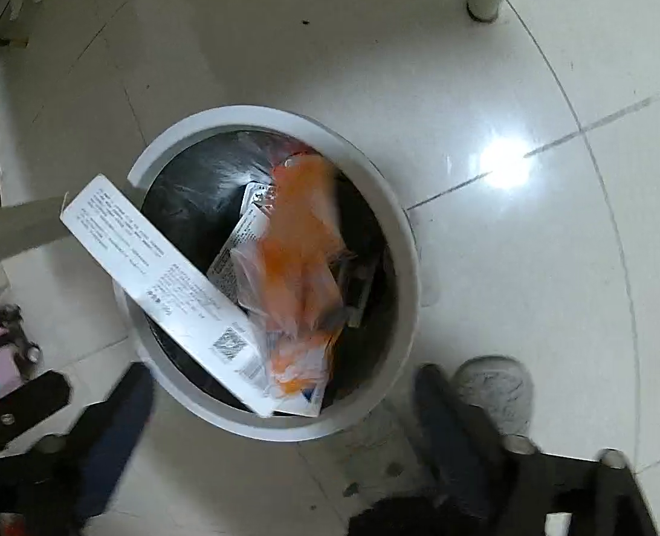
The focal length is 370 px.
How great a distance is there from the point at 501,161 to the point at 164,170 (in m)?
0.333

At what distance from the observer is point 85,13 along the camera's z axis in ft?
1.559

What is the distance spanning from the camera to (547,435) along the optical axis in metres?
0.408

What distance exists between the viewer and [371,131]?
394 millimetres

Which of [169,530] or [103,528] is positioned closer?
[169,530]

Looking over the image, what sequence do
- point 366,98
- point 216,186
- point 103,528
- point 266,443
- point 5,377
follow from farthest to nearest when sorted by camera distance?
1. point 103,528
2. point 5,377
3. point 266,443
4. point 366,98
5. point 216,186

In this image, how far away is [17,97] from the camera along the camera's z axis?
0.601 meters

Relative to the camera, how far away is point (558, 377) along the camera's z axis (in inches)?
15.25

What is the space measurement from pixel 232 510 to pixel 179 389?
1.864ft

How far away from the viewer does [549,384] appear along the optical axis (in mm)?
392

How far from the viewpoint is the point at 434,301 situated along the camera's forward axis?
1.382 ft

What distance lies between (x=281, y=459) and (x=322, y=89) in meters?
0.557

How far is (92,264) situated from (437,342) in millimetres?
614

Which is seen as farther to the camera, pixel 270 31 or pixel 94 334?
pixel 94 334

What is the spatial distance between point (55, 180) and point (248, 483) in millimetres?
726

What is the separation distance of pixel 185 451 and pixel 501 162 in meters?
0.730

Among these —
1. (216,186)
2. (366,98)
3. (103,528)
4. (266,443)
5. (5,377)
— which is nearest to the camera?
(216,186)

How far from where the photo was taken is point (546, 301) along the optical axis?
376mm

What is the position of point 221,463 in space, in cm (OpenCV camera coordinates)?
(-19.6, 37.5, 61.3)

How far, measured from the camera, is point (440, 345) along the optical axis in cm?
43.0

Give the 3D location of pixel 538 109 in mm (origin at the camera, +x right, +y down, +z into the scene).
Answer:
(229, -166, 327)

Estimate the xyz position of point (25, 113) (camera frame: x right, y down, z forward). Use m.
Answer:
(-0.705, -0.372, 0.598)

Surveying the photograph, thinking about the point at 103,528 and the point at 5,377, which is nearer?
the point at 5,377
